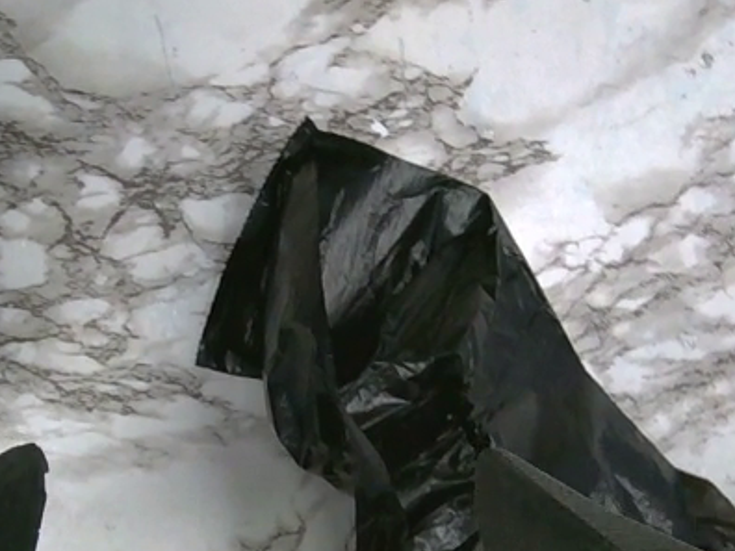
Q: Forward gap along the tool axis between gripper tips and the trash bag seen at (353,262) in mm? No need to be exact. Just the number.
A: 173
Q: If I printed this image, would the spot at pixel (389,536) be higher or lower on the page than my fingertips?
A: Lower
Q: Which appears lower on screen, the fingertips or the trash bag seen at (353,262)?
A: The fingertips
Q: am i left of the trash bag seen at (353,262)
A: Yes
